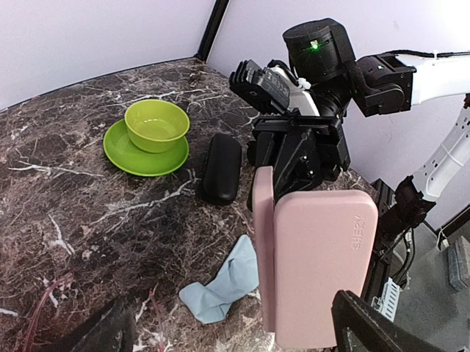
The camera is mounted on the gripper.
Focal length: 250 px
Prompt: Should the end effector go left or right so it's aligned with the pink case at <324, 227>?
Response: Right, judging by the image.

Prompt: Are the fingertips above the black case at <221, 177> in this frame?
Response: No.

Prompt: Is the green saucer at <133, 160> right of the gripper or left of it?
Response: Should be left.

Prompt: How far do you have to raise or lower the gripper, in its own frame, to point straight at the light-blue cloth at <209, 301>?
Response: You'd move 16.7 cm down.

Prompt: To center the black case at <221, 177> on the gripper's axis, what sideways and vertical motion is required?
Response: The alignment correction needed for the black case at <221, 177> in the gripper's frame is 1.6 cm left and 7.7 cm down.

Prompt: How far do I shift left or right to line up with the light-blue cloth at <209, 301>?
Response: For the light-blue cloth at <209, 301>: 2.7 cm left.

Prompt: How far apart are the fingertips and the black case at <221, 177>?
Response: It's 31.4 cm.

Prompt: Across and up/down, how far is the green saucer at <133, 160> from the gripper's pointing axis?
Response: Move the gripper 16.1 cm left and 4.9 cm down.

